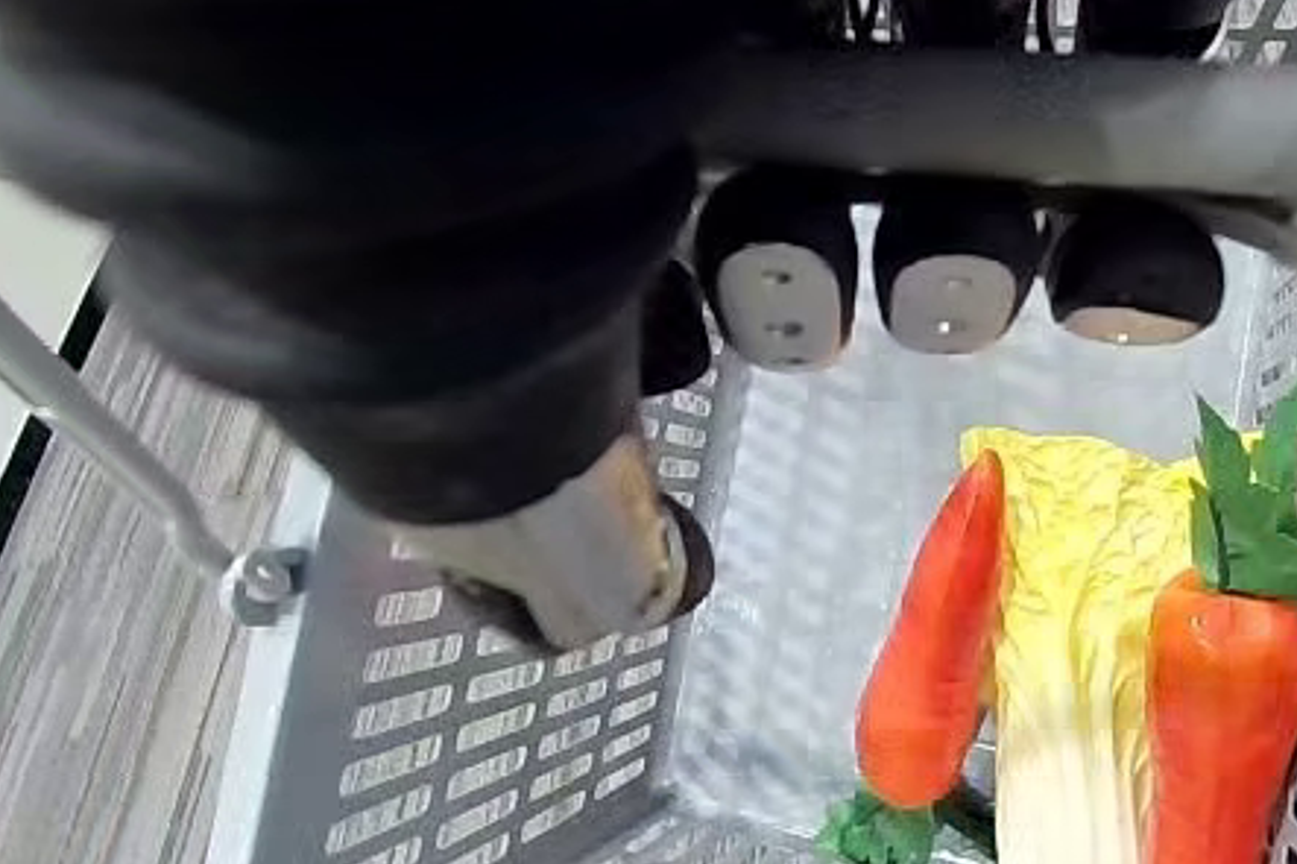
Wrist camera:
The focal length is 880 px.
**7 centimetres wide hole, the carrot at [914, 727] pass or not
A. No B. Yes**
B

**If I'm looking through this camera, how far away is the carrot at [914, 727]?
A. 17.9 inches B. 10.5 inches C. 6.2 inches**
B

